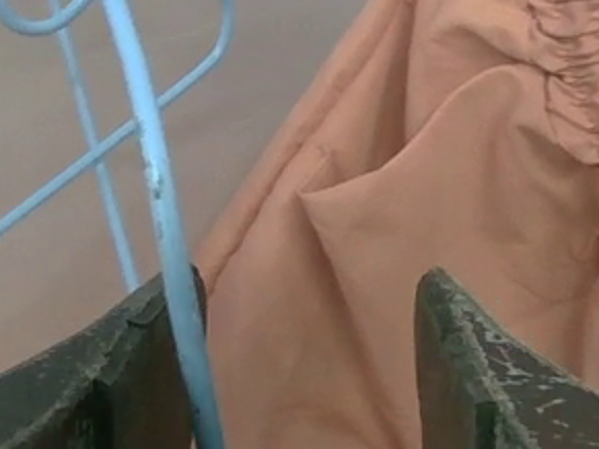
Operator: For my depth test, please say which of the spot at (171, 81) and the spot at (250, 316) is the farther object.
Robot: the spot at (171, 81)
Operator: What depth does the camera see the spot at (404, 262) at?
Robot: about 12.7 inches
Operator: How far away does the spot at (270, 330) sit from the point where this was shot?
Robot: about 13.8 inches
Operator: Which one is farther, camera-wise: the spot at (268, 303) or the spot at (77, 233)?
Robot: the spot at (77, 233)
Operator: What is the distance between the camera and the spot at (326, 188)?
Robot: about 12.2 inches
